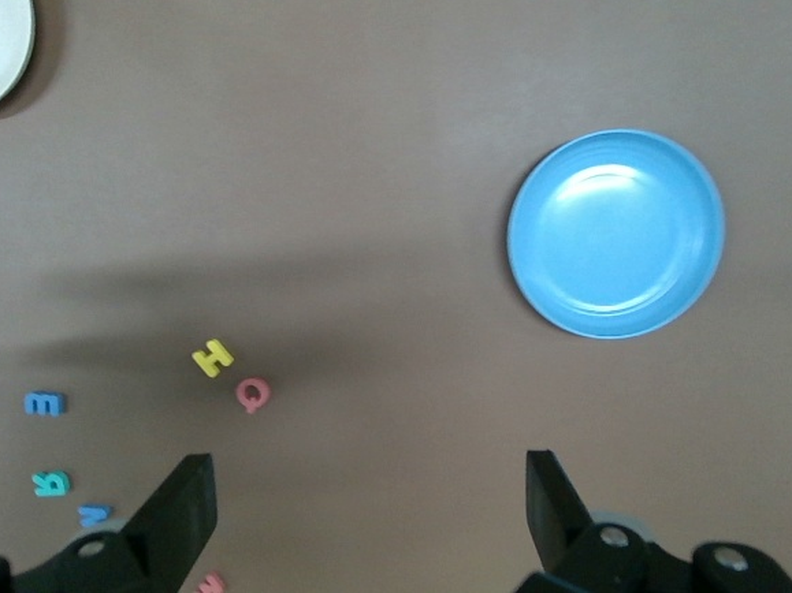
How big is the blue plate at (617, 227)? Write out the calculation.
Real size ≈ 19.9 cm
Edges: (508, 234), (724, 234)
Size in the image = 724 - 508 = 216 px
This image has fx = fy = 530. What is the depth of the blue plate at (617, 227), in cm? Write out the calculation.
Depth = focal length · real size / size in the image = 530 · 19.9 / 216 = 48.8 cm
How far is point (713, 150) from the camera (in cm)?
49.8
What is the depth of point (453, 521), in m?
0.57
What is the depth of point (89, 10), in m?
0.51
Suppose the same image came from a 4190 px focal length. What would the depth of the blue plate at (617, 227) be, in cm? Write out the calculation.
Depth = focal length · real size / size in the image = 4190 · 19.9 / 216 = 386.0 cm
